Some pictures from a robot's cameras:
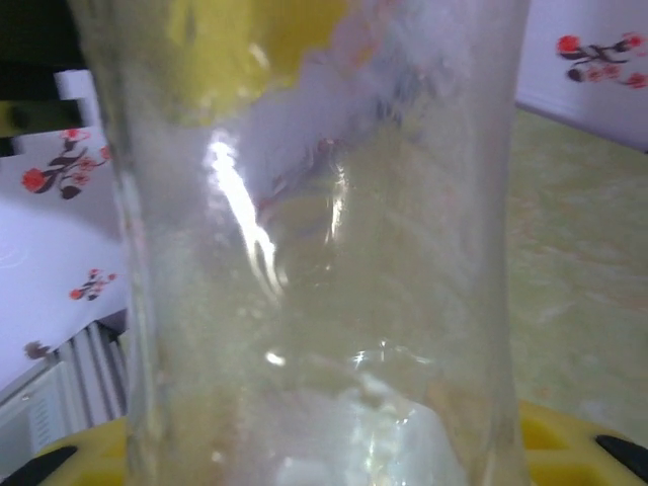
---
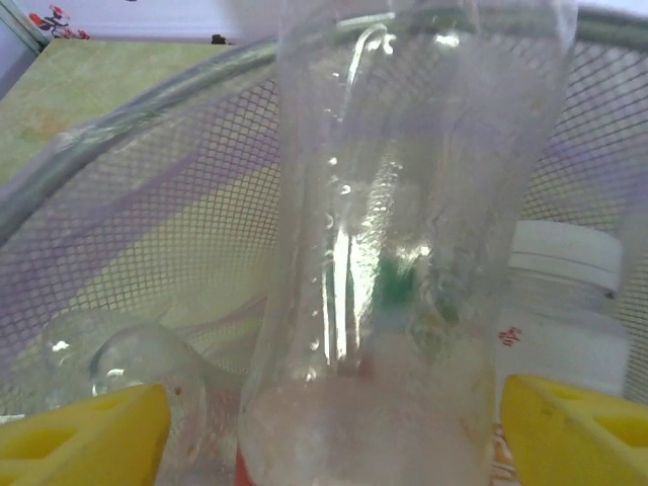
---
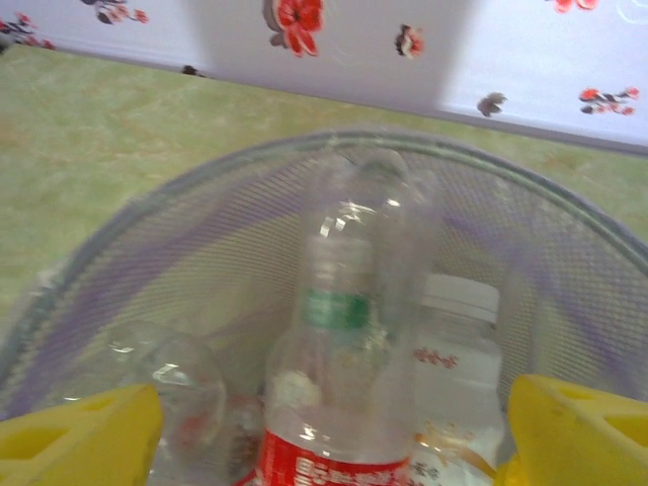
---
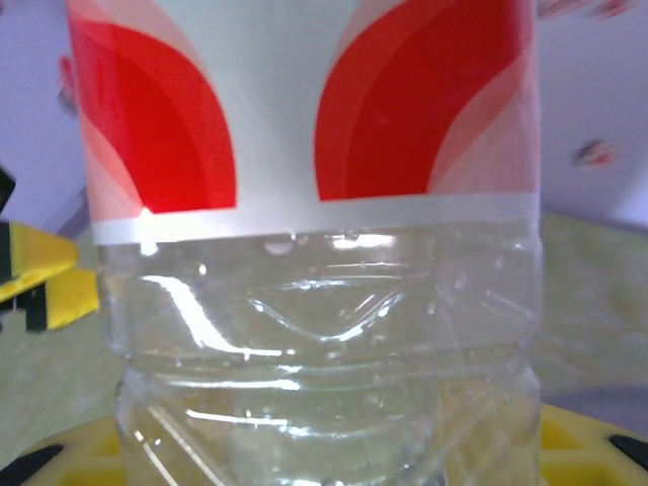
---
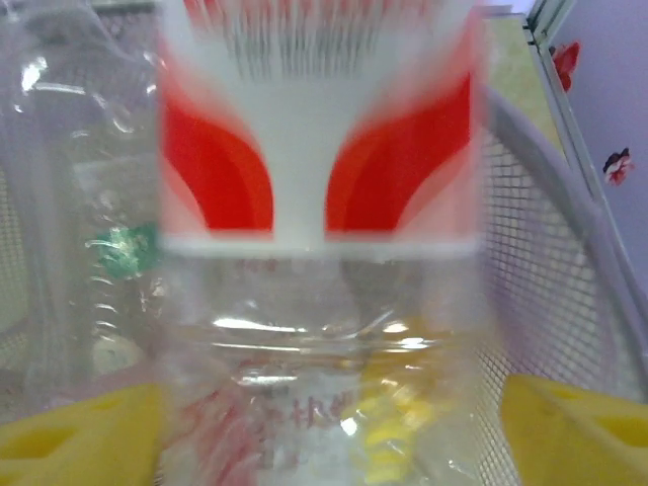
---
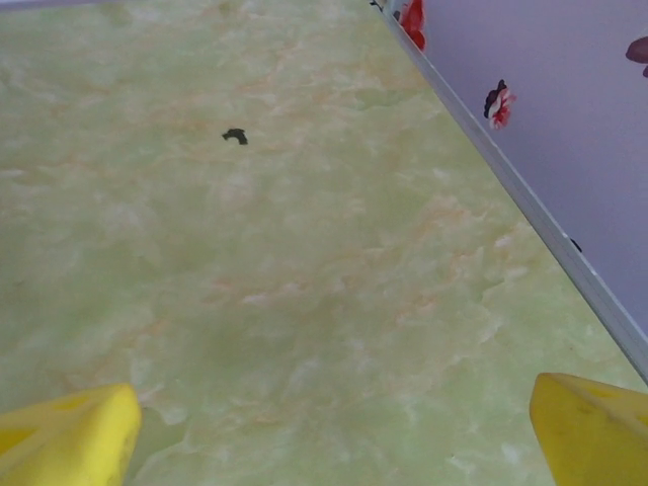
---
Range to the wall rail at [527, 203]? Approx. 32.4 centimeters
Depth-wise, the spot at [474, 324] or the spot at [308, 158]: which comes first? The spot at [474, 324]
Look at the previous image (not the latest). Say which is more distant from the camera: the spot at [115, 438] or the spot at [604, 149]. The spot at [604, 149]
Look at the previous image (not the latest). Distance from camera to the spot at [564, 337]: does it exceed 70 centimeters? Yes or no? No
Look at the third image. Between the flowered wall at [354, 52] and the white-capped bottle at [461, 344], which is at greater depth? The flowered wall
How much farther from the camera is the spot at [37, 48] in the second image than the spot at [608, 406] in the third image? 67.1 centimeters
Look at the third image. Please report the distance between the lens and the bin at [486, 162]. Approx. 17.2 centimeters
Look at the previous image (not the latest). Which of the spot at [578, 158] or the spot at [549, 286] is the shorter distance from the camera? The spot at [549, 286]
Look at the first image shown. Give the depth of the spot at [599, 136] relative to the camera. Approx. 53.8 centimeters
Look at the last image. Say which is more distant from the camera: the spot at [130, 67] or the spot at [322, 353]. The spot at [130, 67]
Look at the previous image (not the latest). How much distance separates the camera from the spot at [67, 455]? Approx. 6.2 centimeters
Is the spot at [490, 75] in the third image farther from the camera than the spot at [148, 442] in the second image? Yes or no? Yes
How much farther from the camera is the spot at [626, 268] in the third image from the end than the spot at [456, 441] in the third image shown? 32.1 centimeters
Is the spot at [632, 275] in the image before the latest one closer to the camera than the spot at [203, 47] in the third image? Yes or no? Yes
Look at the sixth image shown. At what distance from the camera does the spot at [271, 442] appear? Approx. 20.3 centimeters
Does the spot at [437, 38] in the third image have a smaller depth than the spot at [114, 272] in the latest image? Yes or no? No
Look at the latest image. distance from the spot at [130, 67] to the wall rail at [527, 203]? Approx. 36.4 centimeters
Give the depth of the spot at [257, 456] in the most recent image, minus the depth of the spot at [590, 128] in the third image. -33.7 centimeters
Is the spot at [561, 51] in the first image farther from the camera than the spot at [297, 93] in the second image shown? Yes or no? Yes
